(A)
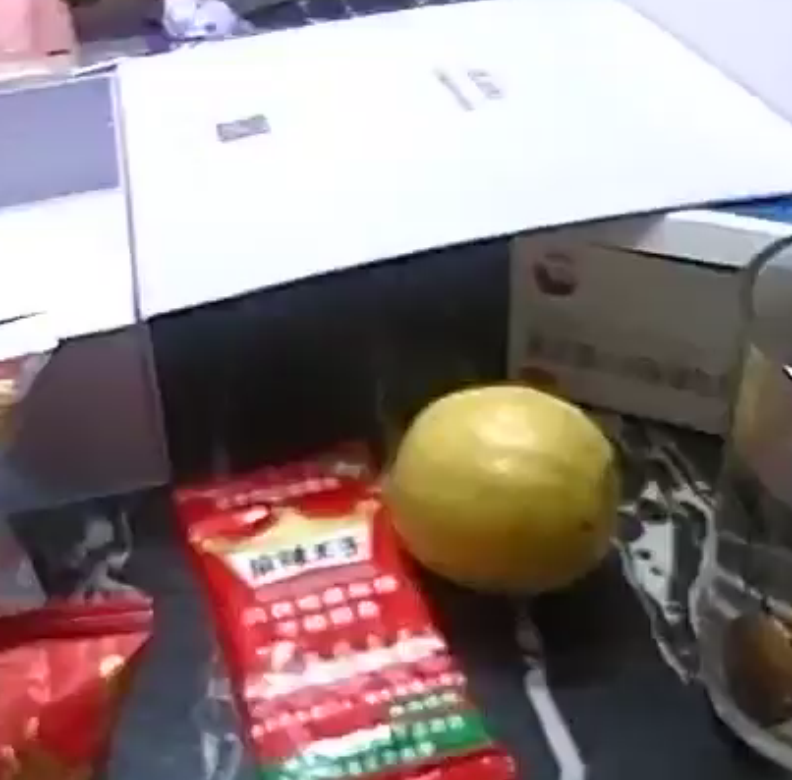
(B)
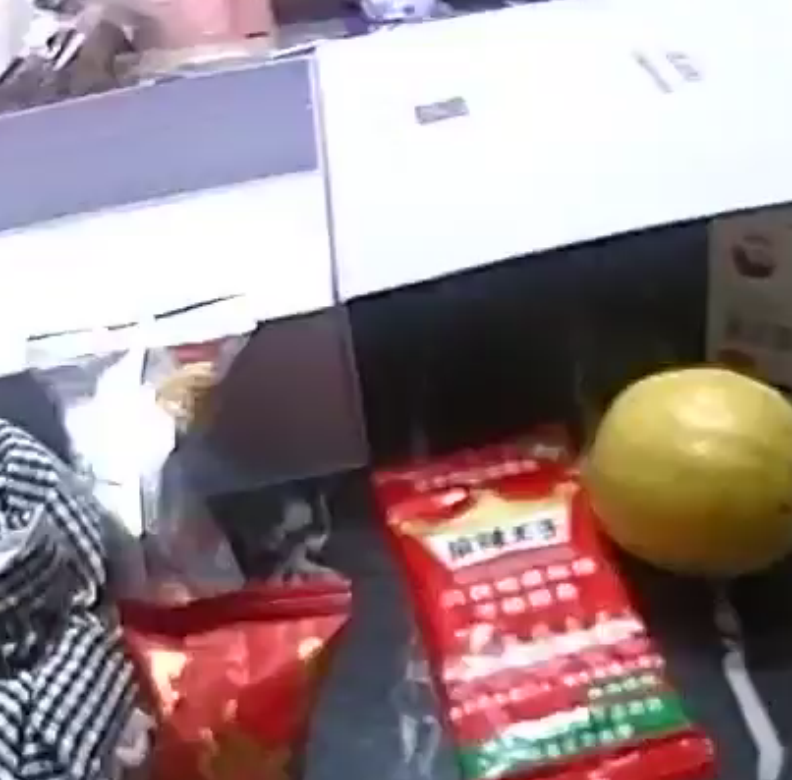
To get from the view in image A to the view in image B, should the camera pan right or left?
left

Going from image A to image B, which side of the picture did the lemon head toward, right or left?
right

